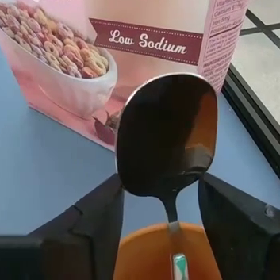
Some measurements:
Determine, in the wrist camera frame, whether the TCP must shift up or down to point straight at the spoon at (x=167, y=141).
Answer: up
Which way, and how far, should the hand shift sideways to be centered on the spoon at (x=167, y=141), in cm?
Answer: right by 0.3cm
